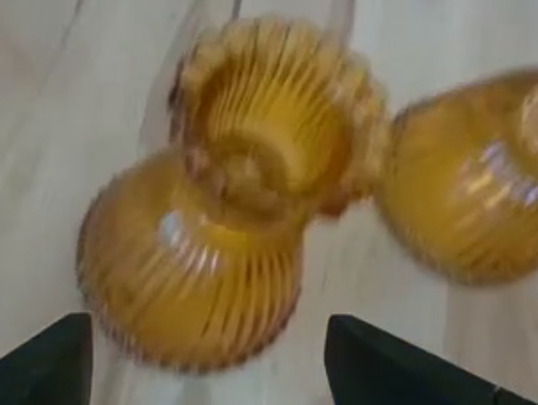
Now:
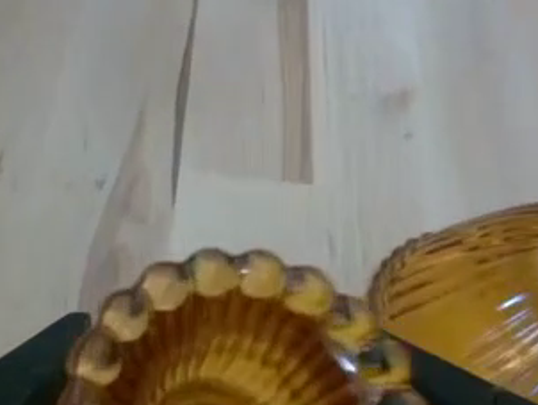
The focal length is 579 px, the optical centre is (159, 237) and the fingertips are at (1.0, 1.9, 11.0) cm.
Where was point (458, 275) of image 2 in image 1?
[453, 128]
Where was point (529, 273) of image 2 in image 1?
[509, 126]
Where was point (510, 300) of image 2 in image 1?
[491, 149]
